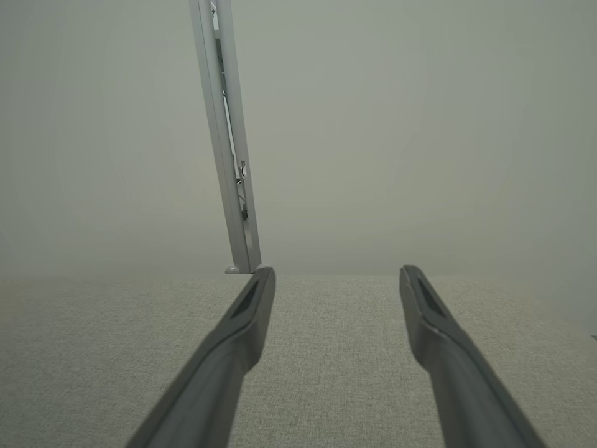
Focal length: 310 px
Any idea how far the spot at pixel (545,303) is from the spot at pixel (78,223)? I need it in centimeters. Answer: 99.5
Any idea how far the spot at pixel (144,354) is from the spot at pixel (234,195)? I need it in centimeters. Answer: 46.9
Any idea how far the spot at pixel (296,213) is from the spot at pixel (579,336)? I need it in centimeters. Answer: 55.2
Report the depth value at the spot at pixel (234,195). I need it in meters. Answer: 0.735
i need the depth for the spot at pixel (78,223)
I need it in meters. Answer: 0.826
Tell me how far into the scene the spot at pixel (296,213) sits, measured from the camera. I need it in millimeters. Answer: 722
